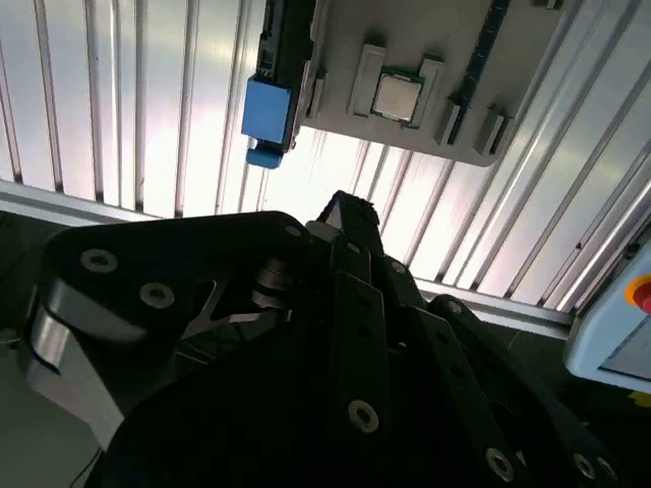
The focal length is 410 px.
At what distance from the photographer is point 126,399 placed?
0.208 ft

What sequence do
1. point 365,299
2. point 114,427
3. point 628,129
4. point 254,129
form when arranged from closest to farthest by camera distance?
1. point 114,427
2. point 365,299
3. point 254,129
4. point 628,129

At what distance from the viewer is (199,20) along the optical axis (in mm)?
315

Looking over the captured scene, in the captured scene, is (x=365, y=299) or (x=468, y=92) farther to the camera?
(x=468, y=92)

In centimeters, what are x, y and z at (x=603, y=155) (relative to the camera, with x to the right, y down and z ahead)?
(24.8, -7.7, 35.4)

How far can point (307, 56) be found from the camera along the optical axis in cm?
18.2

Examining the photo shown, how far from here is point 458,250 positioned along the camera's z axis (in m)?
0.414

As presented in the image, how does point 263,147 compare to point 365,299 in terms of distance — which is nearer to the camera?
point 365,299

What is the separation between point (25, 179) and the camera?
0.397 metres

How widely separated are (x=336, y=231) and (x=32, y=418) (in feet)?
6.033

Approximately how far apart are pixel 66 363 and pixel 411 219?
356mm

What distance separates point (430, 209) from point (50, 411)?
172.4 cm

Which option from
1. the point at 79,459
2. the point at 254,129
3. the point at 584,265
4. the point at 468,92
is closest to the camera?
the point at 254,129

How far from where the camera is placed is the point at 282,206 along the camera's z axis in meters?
0.399

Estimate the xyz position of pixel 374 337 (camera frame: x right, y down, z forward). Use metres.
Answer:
(0.011, 0.020, 0.084)

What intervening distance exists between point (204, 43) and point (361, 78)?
13.0cm

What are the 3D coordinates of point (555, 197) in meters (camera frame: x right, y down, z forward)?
(0.219, -0.042, 0.377)

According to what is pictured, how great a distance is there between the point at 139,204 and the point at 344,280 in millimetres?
370

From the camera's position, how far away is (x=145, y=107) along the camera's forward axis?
354 millimetres

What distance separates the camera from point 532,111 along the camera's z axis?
0.338 metres

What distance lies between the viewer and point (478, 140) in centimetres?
33.9

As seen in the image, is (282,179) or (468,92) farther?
(282,179)

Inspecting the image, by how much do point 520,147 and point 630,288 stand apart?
0.569ft
